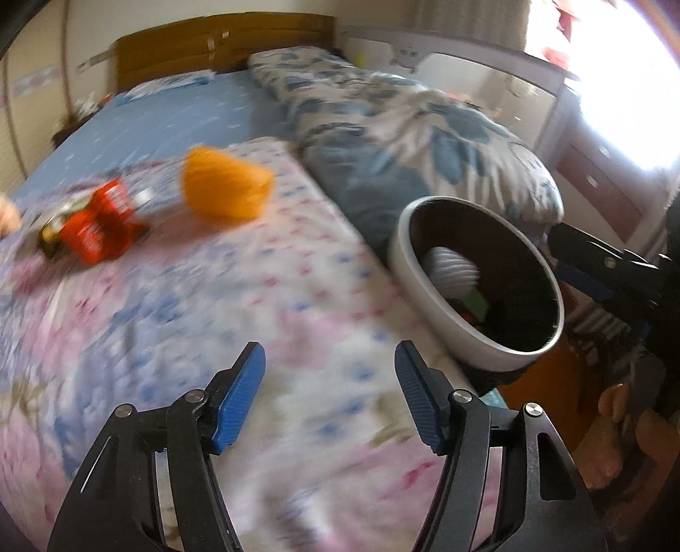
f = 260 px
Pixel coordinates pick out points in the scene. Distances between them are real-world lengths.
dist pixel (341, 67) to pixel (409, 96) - 86.5cm
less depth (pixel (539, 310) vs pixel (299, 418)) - pixel (299, 418)
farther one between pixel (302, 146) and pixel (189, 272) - pixel (302, 146)
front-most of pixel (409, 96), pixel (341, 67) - pixel (409, 96)
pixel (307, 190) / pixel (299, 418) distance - 22.4cm
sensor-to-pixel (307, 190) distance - 27.2cm
